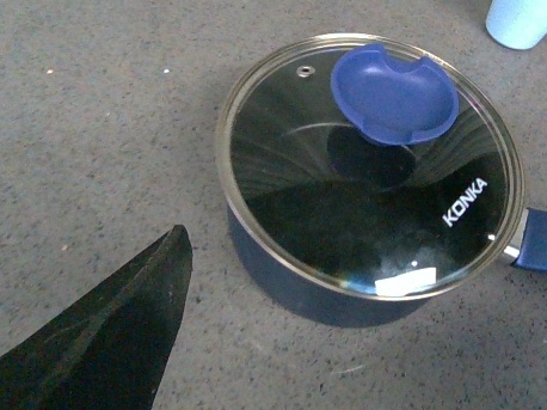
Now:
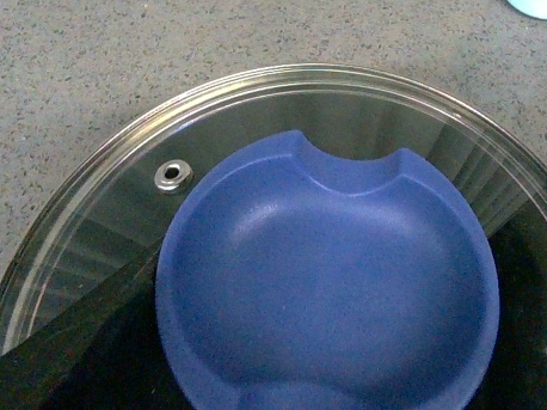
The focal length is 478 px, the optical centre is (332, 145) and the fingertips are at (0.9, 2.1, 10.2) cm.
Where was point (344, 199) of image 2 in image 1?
[399, 73]
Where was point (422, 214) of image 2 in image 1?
[431, 81]
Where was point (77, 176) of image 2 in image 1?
[249, 70]
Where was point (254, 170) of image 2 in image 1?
[365, 55]
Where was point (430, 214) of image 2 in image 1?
[435, 82]
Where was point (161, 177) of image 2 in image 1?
[300, 71]
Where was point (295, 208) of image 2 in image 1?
[378, 75]
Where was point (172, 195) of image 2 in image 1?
[305, 78]
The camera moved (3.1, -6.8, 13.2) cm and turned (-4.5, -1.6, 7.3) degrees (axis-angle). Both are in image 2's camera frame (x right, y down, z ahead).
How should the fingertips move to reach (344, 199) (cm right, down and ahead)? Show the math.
Match in image 1: (399, 73)
Lens distortion: small
Corrected for the turn = (399, 73) rotated by (4.5, 1.6, -7.3) degrees = (401, 25)
Shift in y = 25 − 199 = -174 px
Pixels from centre = 25 − 145 = -120 px
Depth = (focal length × move down − pixels from centre × move ahead) / shift = (478 × (-6.8) − (-120) × 13.2) / (-174) = (-3250.4 − (-1584)) / (-174) = -1666.4 / (-174) = 9.6 cm
Right of the camera = (x − centre x) × depth / focal length = (344 − 332) × 9.6 / 478 = 0.2 cm
Down from the camera = (y − centre y) × depth / focal length = (199 − 145) × 9.6 / 478 = 1.1 cm
From the fingertips = (right, down, depth) − fingertips = (0.2, 1.1, 9.6) − (0.9, 2.1, 10.2) = (-0.7, -1.0, -0.6) cm
Is that point where the fingertips would close? maybe
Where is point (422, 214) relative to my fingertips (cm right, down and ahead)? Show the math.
Match in image 1: (431, 81)
Lens distortion: small
Corrected for the turn = (431, 81) rotated by (4.5, 1.6, -7.3) degrees = (435, 29)
Shift in y = 29 − 214 = -185 px
Pixels from centre = 29 − 145 = -116 px
Depth = (focal length × move down − pixels from centre × move ahead) / shift = (478 × (-6.8) − (-116) × 13.2) / (-185) = (-3250.4 − (-1531.2)) / (-185) = -1719.2 / (-185) = 9.3 cm
Right of the camera = (x − centre x) × depth / focal length = (422 − 332) × 9.3 / 478 = 1.8 cm
Down from the camera = (y − centre y) × depth / focal length = (214 − 145) × 9.3 / 478 = 1.3 cm
From the fingertips = (right, down, depth) − fingertips = (1.8, 1.3, 9.3) − (0.9, 2.1, 10.2) = (0.9, -0.8, -0.9) cm
Is that point where the fingertips would close? maybe
